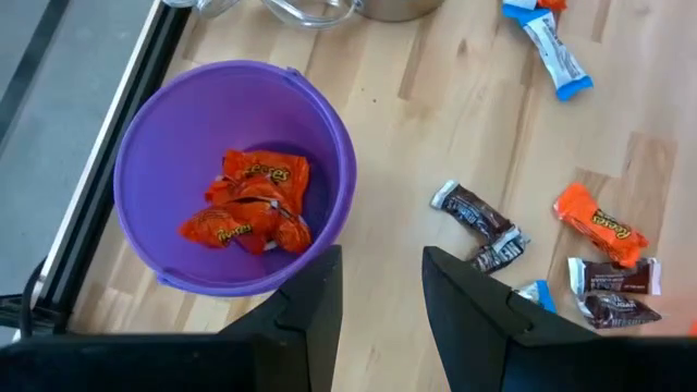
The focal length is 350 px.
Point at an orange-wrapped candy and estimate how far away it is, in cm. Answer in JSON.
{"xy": [245, 164], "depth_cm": 31.5}
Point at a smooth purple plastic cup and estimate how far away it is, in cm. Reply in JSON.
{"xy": [241, 105], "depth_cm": 27.0}
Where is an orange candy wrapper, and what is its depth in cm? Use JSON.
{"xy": [611, 234], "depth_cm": 29.4}
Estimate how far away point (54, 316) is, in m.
0.304
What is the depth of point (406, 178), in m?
0.328
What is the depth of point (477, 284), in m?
0.078
